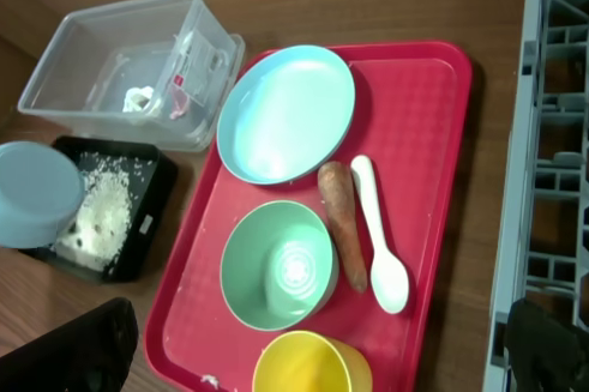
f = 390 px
If you crop this photo from the bottom edge upward, is the carrot the last of the two to be cut away, compared with the yellow cup? Answer: Yes.
If the image were rotated 180 degrees, which side would the red tray at pixel (412, 74) be on, left or right? Answer: Left.
With scissors working up from the picture's bottom, which of the carrot or the yellow cup do they reach first? Answer: The yellow cup.
